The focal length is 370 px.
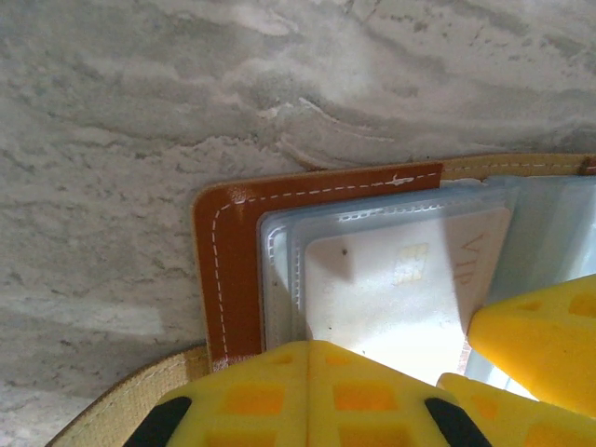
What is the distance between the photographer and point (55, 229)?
6.5 centimetres

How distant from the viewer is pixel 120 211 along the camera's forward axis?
2.66 inches

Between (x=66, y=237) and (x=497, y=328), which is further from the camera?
(x=497, y=328)

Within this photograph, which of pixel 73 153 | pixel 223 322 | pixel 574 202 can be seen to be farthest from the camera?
pixel 574 202

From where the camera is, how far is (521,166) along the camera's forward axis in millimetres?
97

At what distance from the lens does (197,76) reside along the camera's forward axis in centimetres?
6.2

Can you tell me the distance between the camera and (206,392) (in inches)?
2.56

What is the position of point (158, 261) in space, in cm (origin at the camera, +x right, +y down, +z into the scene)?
(-3.0, 0.8, 7.5)

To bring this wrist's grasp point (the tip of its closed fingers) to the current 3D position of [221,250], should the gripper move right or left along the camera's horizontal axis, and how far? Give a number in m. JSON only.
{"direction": "left", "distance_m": 0.018}

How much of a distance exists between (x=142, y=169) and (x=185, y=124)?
1.1 centimetres

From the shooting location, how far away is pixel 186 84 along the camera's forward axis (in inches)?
2.43

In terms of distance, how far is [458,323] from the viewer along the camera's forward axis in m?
0.106

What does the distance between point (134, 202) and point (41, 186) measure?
0.015 m

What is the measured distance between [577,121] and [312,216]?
8.4 cm

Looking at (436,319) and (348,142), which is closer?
(348,142)

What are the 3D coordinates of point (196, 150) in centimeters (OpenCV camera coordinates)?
(-2.0, -1.4, 6.7)

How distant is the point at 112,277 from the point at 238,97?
0.044 m

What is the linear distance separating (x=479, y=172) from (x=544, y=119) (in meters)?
0.025

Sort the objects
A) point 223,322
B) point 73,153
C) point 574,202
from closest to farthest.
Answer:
1. point 73,153
2. point 223,322
3. point 574,202

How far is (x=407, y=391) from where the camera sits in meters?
0.065

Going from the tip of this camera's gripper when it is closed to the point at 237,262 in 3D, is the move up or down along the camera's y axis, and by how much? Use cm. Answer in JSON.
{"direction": "up", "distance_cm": 2.7}

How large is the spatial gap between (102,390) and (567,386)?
0.378 ft

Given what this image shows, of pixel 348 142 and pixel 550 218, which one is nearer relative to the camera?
pixel 348 142

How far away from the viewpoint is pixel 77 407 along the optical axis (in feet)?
0.277

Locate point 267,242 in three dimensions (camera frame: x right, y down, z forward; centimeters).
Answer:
(-0.7, 0.4, 7.4)

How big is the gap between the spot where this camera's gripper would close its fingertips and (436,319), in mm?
38

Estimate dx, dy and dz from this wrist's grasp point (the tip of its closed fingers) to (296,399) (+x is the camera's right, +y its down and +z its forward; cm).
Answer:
(-0.2, -0.5, -3.0)
